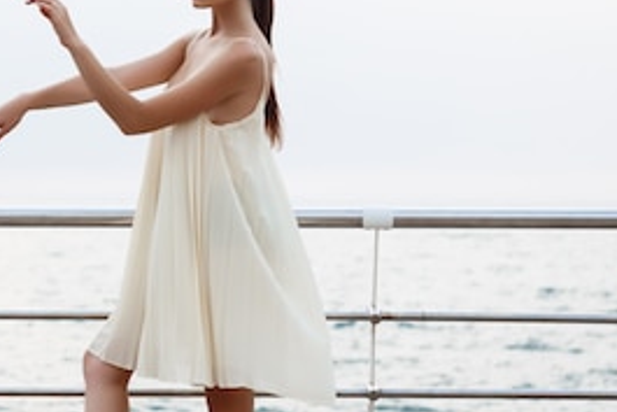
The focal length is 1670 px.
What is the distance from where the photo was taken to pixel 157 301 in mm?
3577

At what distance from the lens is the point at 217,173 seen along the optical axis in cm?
357

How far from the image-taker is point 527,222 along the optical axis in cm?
385

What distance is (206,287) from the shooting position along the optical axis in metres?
3.60

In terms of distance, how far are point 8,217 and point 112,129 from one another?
34 cm

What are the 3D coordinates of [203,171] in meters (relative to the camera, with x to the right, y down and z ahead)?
(-0.22, -0.07, 3.57)

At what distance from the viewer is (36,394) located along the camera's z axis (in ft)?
11.9

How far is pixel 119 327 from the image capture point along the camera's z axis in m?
3.63

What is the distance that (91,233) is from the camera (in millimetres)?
48720

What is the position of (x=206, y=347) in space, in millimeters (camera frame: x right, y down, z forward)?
(-219, 303, 3581)

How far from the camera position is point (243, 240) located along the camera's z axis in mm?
3586

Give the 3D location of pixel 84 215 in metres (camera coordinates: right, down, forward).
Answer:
(-0.51, 0.02, 3.79)

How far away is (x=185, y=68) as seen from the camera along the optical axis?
3.65 meters
